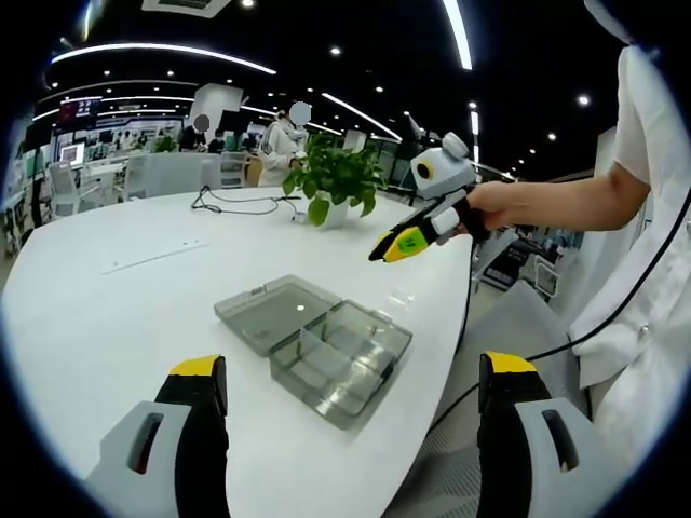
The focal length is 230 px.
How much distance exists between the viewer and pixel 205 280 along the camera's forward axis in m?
0.356

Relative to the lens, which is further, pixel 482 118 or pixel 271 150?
pixel 482 118

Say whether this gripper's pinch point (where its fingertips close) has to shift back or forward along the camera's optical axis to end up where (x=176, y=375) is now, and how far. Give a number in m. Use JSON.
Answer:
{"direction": "back", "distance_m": 0.053}

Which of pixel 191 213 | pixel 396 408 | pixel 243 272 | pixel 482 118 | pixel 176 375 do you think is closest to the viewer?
pixel 176 375

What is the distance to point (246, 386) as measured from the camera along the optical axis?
0.207 m

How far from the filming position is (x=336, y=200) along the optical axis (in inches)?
28.16

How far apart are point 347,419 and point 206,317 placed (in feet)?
0.785

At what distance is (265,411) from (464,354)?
31.5 centimetres

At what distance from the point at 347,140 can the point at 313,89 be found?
155.9 centimetres

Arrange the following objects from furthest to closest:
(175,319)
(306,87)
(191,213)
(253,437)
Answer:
(306,87)
(191,213)
(175,319)
(253,437)

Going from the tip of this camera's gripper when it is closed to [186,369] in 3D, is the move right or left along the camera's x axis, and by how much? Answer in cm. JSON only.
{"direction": "left", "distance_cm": 7.3}

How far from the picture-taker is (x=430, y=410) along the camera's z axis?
0.225 m

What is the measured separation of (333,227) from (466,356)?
60.1cm

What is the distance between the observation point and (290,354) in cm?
25.3

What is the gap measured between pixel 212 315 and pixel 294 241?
14.08 inches

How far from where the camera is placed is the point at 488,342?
0.290 meters

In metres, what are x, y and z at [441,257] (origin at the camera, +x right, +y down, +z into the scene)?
(0.338, -0.001, 0.801)

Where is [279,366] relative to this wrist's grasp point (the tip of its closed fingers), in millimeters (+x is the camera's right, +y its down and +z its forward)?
(-76, 53, 90)

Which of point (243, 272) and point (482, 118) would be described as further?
point (482, 118)

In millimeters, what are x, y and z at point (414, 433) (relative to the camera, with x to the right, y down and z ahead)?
(72, 200, 194)

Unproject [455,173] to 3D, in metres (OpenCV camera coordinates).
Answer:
(0.129, -0.104, 0.246)

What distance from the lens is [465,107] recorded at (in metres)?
3.254

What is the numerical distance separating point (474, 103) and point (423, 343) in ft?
14.830

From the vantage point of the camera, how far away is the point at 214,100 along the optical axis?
143.41 inches

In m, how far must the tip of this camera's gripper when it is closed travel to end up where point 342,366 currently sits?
0.179

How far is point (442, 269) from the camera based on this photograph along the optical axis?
0.689m

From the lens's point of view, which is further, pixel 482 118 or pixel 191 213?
pixel 482 118
